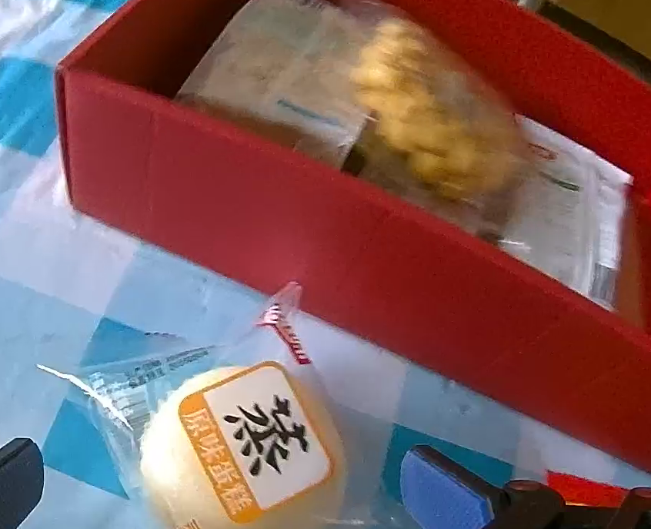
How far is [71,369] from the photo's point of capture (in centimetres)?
17.8

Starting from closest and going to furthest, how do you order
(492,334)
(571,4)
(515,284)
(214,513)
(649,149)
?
(214,513) → (515,284) → (492,334) → (649,149) → (571,4)

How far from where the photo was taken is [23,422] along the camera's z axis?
0.537 feet

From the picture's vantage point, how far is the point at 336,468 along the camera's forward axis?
0.120m

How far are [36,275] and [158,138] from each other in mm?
75

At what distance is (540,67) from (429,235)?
0.187m

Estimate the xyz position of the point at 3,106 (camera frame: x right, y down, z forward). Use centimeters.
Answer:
(-14.3, -7.6, 22.5)

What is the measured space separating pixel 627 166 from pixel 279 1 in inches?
8.74

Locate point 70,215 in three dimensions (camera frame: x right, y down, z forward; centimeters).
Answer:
(-9.8, -2.1, 20.6)

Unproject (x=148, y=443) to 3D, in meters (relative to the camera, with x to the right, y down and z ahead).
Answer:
(-0.037, 0.038, 0.113)

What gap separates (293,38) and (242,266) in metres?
0.107

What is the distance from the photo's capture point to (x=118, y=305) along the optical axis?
0.636ft

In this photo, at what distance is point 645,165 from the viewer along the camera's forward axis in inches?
12.18

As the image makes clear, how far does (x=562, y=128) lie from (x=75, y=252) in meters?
0.267

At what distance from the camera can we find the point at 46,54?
0.249m

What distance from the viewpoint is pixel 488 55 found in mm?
292

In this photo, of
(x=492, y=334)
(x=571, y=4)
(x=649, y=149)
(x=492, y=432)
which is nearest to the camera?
(x=492, y=334)

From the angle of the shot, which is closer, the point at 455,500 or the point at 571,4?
the point at 455,500

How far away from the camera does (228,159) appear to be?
0.523ft

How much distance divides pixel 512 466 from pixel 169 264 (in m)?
0.154

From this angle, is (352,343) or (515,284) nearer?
(515,284)

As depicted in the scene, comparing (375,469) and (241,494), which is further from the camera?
(375,469)

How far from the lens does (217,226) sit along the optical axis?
0.186m
